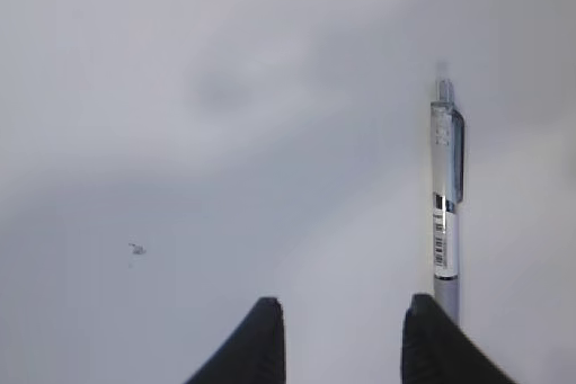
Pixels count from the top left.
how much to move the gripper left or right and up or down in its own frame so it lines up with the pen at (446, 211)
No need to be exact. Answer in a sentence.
The gripper should go 52 millimetres to the right and 43 millimetres down.
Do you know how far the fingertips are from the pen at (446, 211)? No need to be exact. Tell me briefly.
Close to 152 millimetres.
